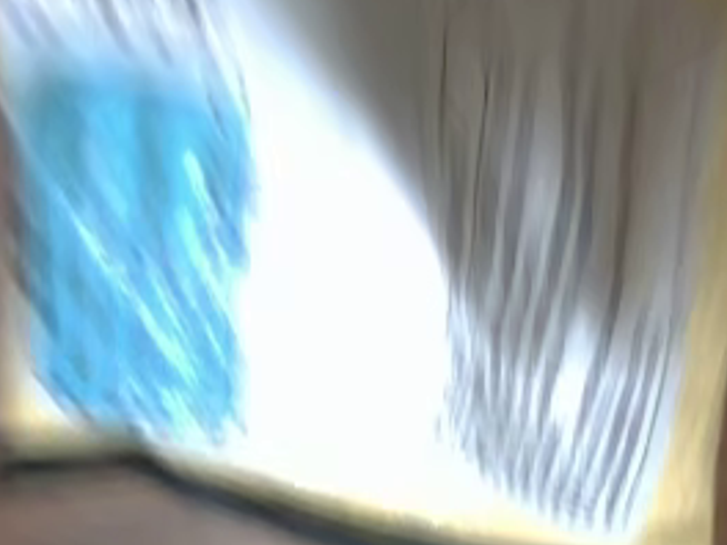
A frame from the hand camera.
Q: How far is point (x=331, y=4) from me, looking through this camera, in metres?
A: 0.149 m
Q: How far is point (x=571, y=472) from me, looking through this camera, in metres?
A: 0.189 m
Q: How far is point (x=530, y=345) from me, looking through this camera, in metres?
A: 0.176 m
